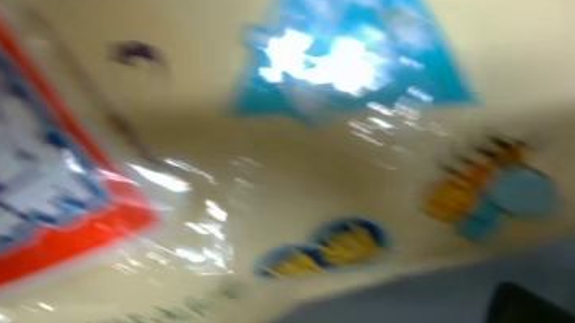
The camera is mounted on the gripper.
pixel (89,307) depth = 8.0 cm
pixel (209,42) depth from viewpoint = 6.3 cm
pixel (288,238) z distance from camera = 7.7 cm
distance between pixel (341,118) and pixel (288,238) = 1.9 cm
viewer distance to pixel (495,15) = 6.9 cm
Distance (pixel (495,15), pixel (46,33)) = 5.6 cm
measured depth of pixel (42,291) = 7.8 cm
